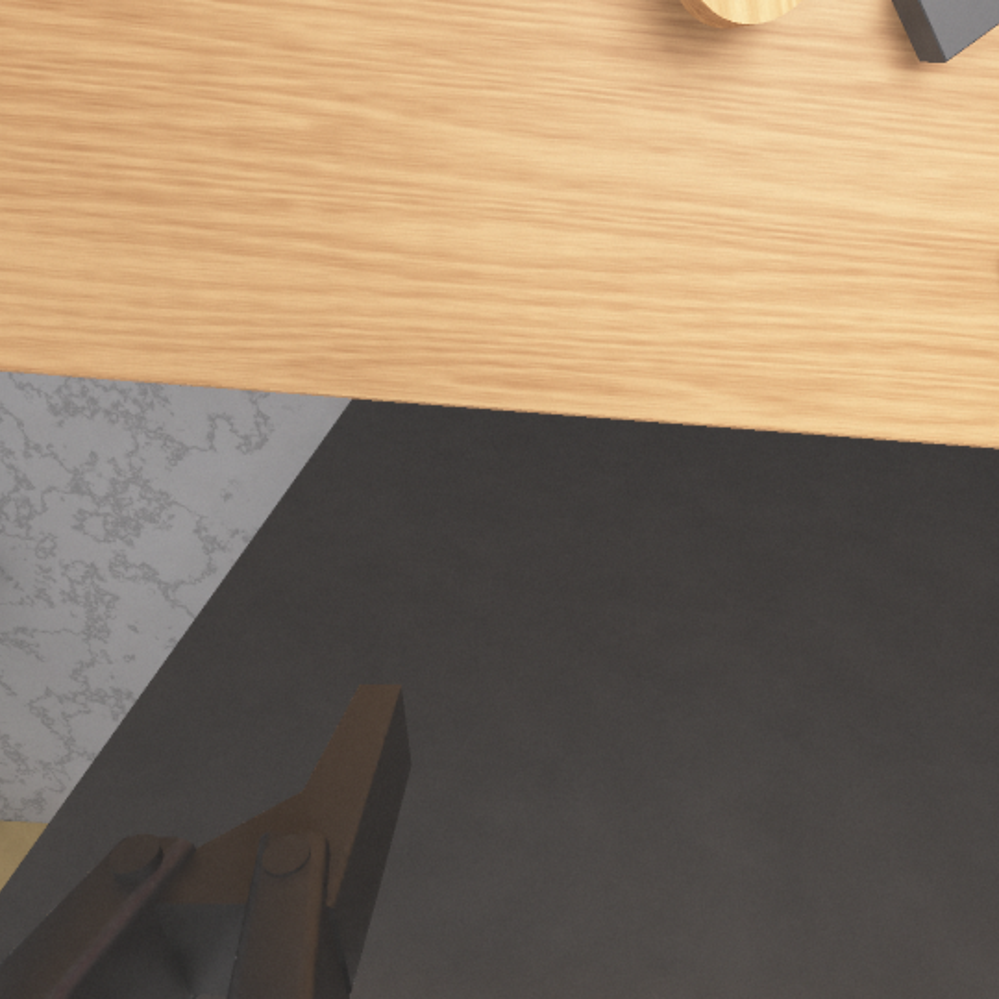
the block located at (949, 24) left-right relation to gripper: right
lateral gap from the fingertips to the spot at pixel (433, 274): left: 87 millimetres
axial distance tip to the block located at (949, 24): 210 millimetres
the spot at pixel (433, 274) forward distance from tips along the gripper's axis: 239 millimetres
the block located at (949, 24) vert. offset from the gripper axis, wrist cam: up: 95 millimetres
